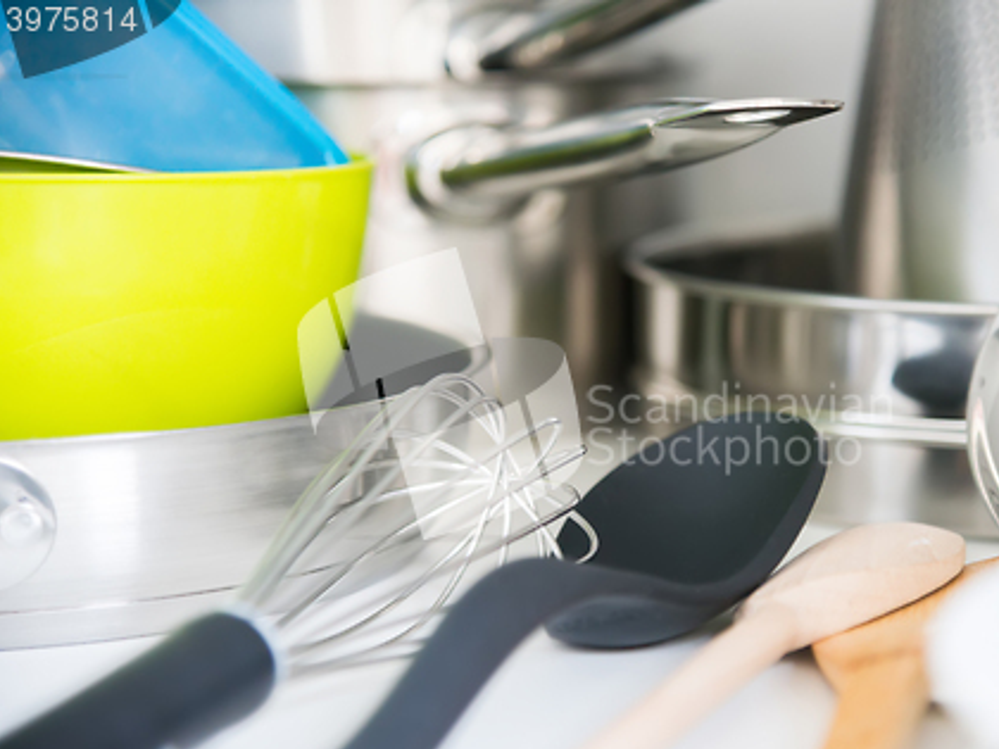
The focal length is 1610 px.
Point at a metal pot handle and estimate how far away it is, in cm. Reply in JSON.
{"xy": [586, 148], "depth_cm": 52.9}
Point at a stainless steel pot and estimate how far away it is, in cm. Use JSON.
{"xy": [817, 367], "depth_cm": 56.5}
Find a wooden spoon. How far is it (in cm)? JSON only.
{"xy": [771, 633], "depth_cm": 43.3}
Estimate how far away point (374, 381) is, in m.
0.499
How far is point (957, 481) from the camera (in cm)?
54.6
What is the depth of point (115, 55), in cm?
47.5
